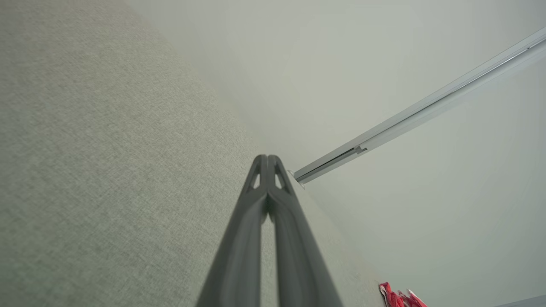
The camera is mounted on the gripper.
How long would a straight line from the spot at (373, 11) to the spot at (125, 128) be? Use inches.
25.3 inches.
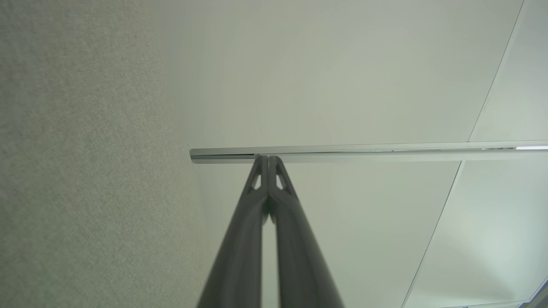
How long would a straight line from the spot at (233, 56) to the spot at (80, 251) be? Use inches.
23.0 inches.
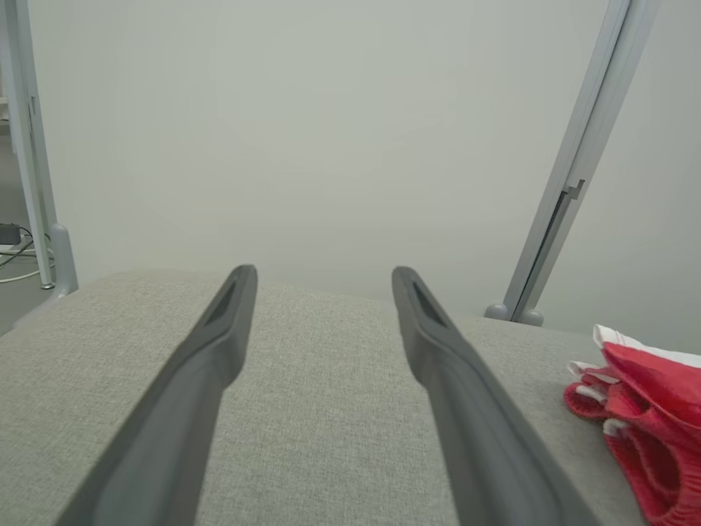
How long would a straight line from the spot at (28, 405) to the spot at (171, 147) be? Use inches.
22.5 inches.
